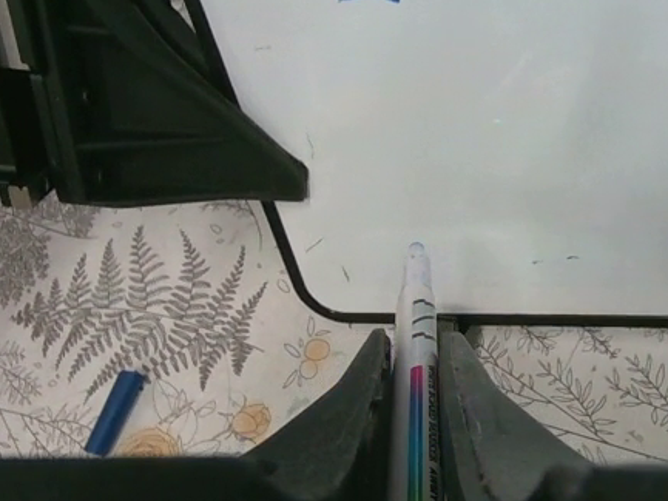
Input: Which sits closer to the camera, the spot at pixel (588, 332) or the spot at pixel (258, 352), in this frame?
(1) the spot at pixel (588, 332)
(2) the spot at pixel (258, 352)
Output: 1
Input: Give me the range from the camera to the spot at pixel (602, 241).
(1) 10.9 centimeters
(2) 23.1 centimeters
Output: 2
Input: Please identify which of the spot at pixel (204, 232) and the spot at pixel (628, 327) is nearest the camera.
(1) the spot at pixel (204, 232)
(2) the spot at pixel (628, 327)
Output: 2
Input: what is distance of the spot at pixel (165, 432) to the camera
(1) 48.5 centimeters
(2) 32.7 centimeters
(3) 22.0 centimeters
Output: 2
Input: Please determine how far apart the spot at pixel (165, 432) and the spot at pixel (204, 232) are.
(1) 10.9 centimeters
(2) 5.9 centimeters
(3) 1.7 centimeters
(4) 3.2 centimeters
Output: 1
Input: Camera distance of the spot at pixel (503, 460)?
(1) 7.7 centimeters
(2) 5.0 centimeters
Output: 1
